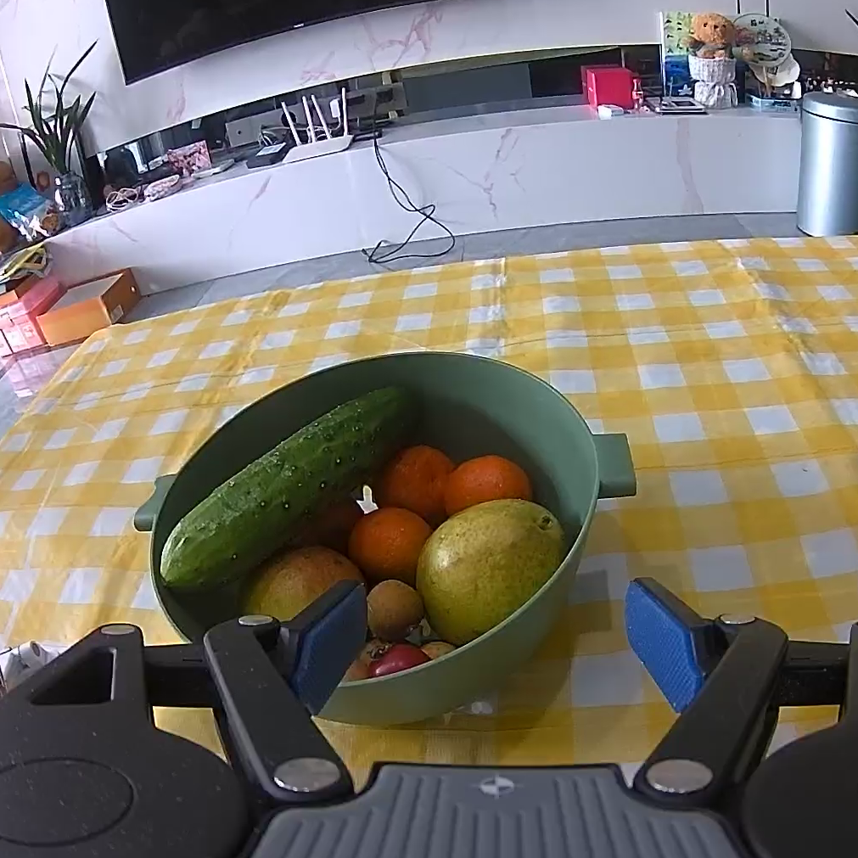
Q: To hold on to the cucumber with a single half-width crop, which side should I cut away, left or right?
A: right
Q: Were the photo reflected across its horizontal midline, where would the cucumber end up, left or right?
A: left
